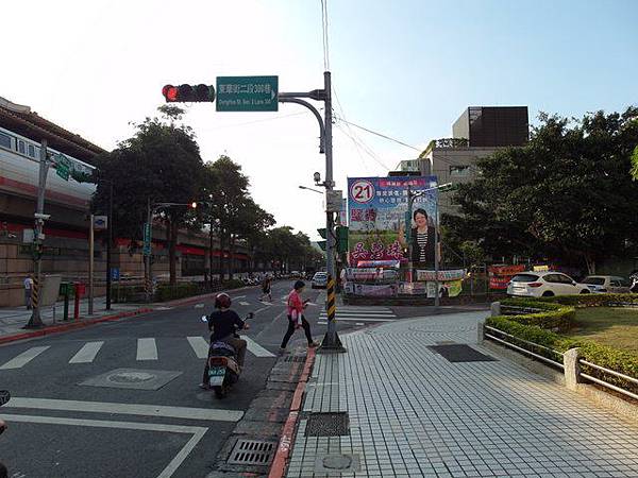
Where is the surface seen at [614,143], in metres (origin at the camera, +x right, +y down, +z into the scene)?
(19.33, -6.23, 33.06)

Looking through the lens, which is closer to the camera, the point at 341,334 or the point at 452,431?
the point at 452,431

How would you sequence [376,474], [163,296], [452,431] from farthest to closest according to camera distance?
1. [163,296]
2. [452,431]
3. [376,474]

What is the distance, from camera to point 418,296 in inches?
1155

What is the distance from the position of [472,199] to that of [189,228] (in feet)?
77.0

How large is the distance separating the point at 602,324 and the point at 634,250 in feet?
83.9

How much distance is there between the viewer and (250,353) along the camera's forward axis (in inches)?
488

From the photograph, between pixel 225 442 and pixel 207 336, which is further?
pixel 207 336

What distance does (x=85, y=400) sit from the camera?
7656 mm

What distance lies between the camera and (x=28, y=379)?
912 cm

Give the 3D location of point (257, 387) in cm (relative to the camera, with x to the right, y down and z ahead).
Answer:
(-109, 264, 897)

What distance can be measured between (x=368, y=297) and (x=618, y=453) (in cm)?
2457

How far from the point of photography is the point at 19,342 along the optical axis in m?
15.0

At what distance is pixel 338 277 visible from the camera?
47.8 m

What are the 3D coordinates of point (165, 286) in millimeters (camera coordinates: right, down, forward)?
(-10884, 3352, 35750)

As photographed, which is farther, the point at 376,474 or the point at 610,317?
the point at 610,317

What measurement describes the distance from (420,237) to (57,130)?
92.7 feet

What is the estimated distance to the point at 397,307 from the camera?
2766 centimetres

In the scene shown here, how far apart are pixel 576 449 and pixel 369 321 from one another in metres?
16.0

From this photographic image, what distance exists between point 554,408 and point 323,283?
154ft

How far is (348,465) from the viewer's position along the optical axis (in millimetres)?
4984

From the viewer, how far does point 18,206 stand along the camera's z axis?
100ft

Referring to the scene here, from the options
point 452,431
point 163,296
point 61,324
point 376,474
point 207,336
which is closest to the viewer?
point 376,474
